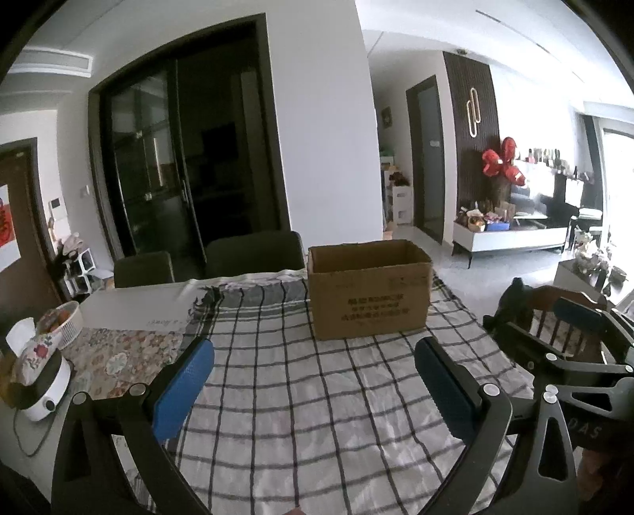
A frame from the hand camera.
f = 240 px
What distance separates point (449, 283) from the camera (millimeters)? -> 1917
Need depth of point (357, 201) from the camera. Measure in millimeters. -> 1454
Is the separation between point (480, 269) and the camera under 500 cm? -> yes
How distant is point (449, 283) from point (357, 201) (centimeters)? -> 116.7
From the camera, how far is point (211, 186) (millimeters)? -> 1521
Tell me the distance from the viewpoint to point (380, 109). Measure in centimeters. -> 363.1
